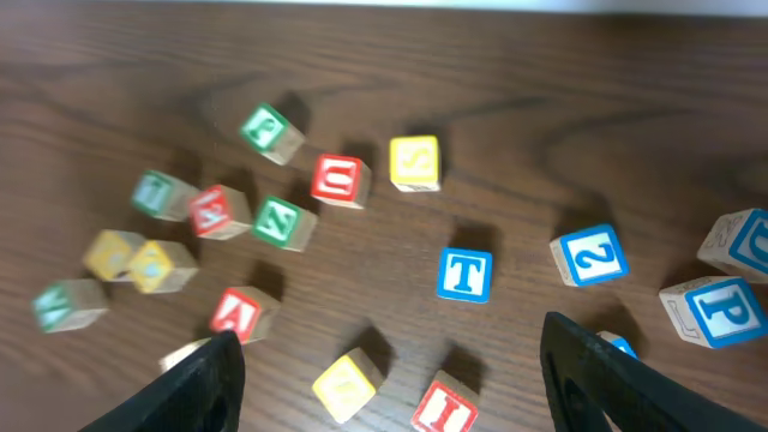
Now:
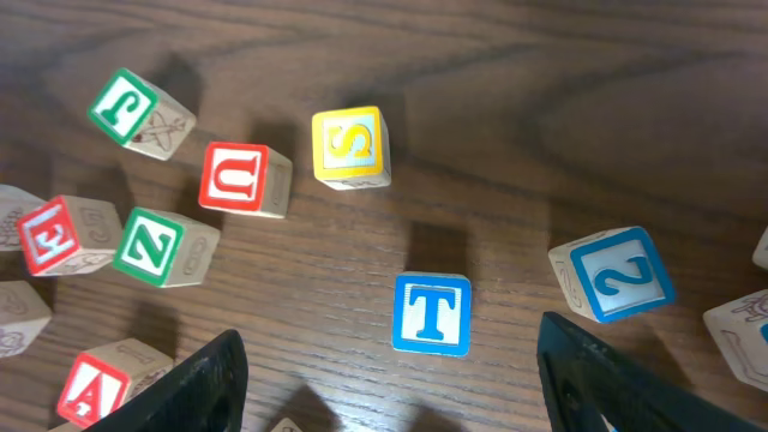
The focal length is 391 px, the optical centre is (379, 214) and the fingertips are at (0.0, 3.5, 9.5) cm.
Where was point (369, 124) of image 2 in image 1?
[429, 147]
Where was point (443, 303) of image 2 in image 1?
[473, 267]
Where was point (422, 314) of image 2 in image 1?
[458, 274]
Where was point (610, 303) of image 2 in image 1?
[585, 273]
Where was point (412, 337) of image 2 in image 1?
[450, 289]
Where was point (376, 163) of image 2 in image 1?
[433, 174]
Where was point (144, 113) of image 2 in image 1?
[279, 133]
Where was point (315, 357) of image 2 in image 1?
[379, 306]
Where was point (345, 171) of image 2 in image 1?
[411, 178]
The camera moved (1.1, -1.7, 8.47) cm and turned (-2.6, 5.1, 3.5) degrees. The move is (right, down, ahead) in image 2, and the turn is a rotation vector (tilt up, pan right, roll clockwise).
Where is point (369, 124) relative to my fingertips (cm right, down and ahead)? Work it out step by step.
Same point in image 1: (429, 147)
Lens distortion: small
Without the rotation = (429, 147) rotated by (2.6, -5.1, -3.5) degrees = (390, 127)
Disparity in x = 390 - 369 = 21 px
Pixels from centre = 390 - 379 = 11 px
Depth = (focal length * move right - pixels from centre * move ahead) / disparity = (391 * 1.1 - 11 * 8.47) / 21 = (430.1 - 93.17) / 21 = 336.93 / 21 = 16.0 cm
Right of the camera = (x - centre x) * depth / focal length = (369 - 379) * 16.0 / 391 = -0.4 cm
Down from the camera = (y - centre y) * depth / focal length = (124 - 214) * 16.0 / 391 = -3.7 cm
From the fingertips = (right, down, depth) - fingertips = (-0.4, -3.7, 16.0) - (0.0, 3.5, 9.5) = (-0.4, -7.2, 6.5) cm
Would closing now pinch that exact spot? no
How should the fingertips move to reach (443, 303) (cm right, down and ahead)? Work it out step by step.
Same point in image 1: (473, 267)
Lens distortion: small
Without the rotation = (473, 267) rotated by (2.6, -5.1, -3.5) degrees = (439, 244)
Disparity in y = 244 - 303 = -59 px
Pixels from centre = 244 - 214 = 30 px
Depth = (focal length * move down - pixels from centre * move ahead) / disparity = (391 * (-1.7) - 30 * 8.47) / (-59) = (-664.7 - 254.1) / (-59) = -918.8 / (-59) = 15.6 cm
Right of the camera = (x - centre x) * depth / focal length = (443 - 379) * 15.6 / 391 = 2.6 cm
Down from the camera = (y - centre y) * depth / focal length = (303 - 214) * 15.6 / 391 = 3.6 cm
From the fingertips = (right, down, depth) - fingertips = (2.6, 3.6, 15.6) - (0.0, 3.5, 9.5) = (2.6, 0.1, 6.1) cm
Would closing now pinch that exact spot? no
